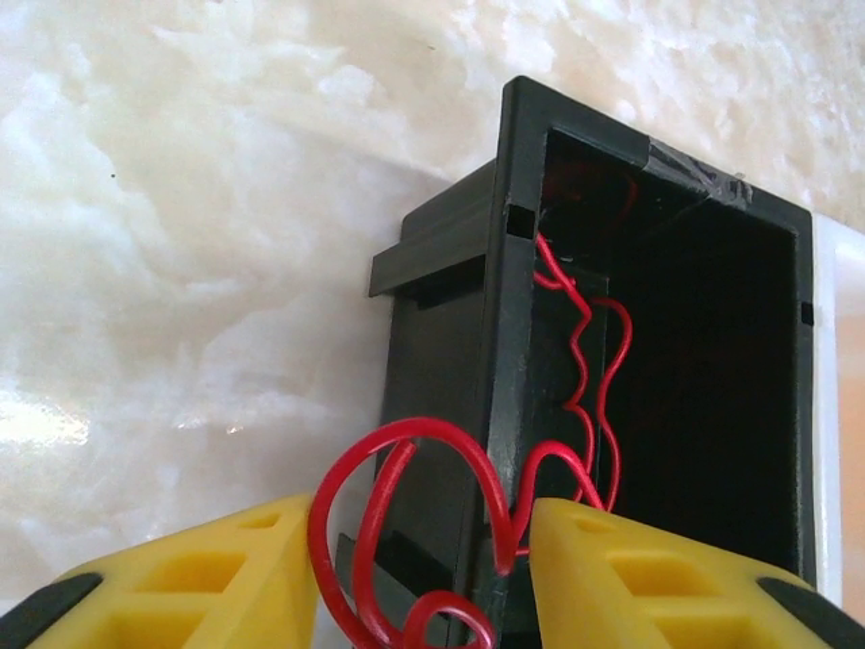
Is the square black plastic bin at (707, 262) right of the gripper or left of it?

right

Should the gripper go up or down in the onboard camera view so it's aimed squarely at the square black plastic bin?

up

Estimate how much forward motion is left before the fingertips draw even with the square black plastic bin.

~0.107 metres

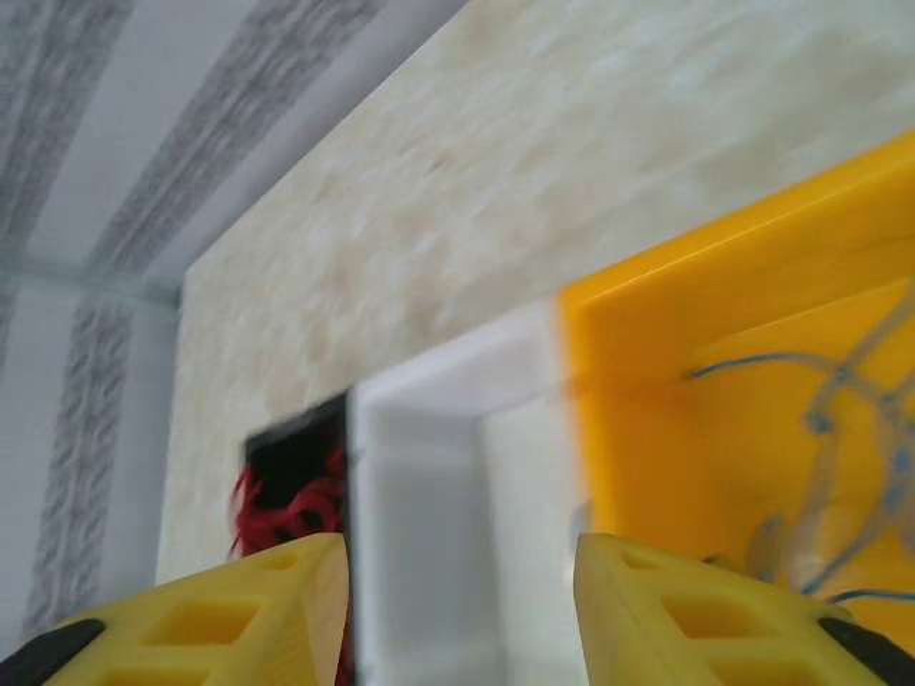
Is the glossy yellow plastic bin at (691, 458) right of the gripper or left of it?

right

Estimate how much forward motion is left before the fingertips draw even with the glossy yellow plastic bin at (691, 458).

~0.101 metres

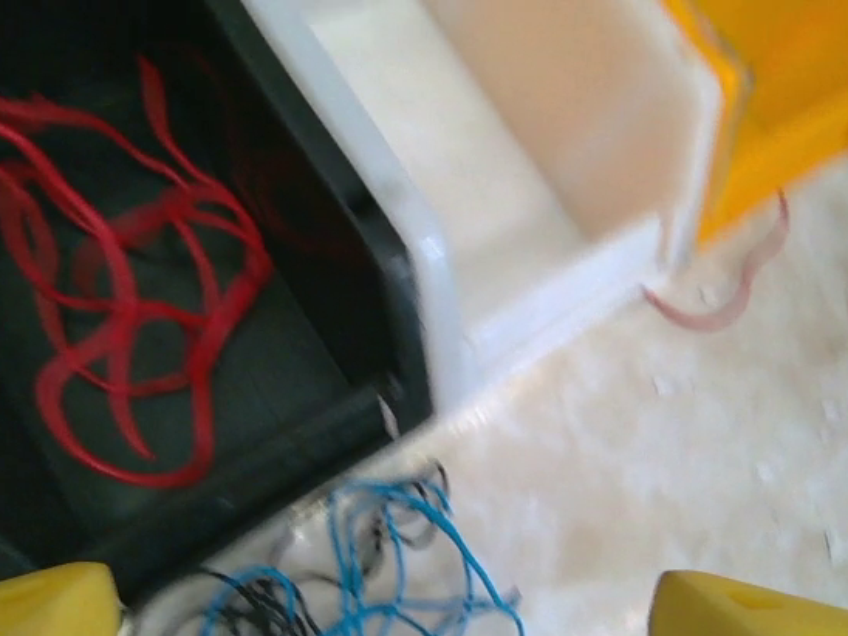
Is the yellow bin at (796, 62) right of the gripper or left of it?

right

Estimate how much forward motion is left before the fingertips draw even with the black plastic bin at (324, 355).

~0.130 metres

